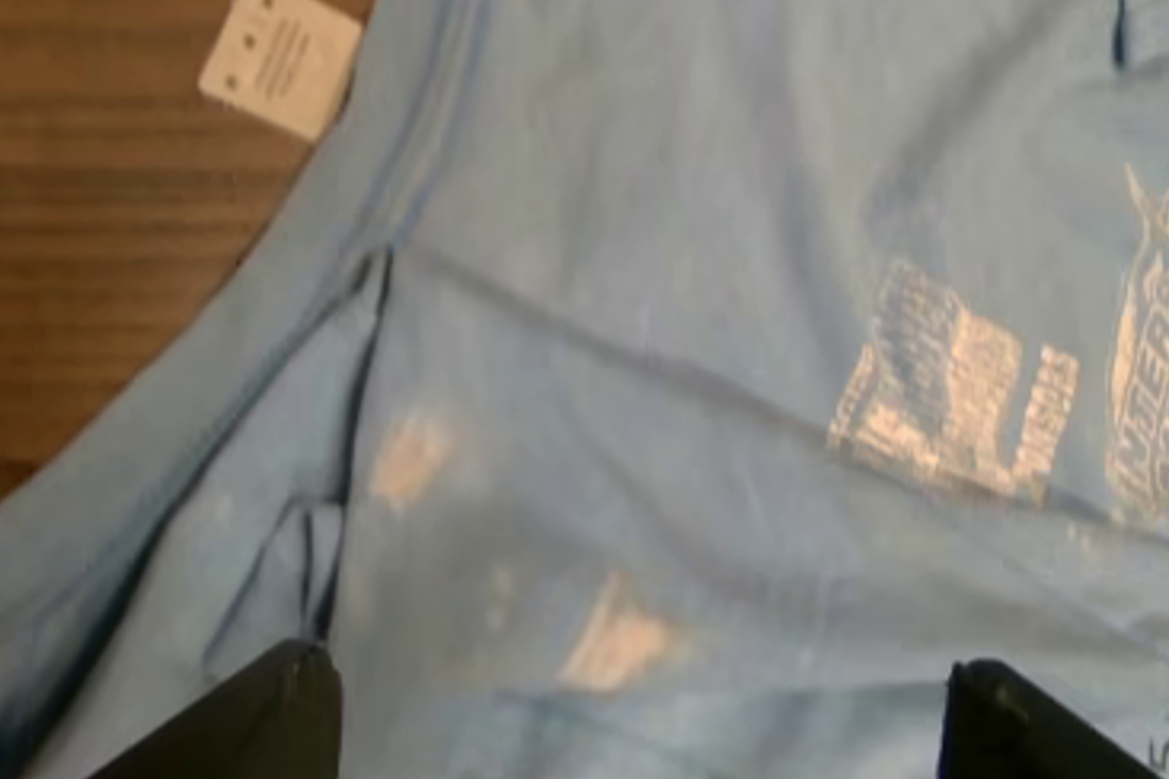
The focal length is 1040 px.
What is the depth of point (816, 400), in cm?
24.5
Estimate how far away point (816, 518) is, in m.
0.243
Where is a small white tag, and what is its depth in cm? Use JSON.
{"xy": [279, 62], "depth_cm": 19.7}
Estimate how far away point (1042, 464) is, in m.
0.276
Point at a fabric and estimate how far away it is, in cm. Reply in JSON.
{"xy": [940, 269], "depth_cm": 26.5}
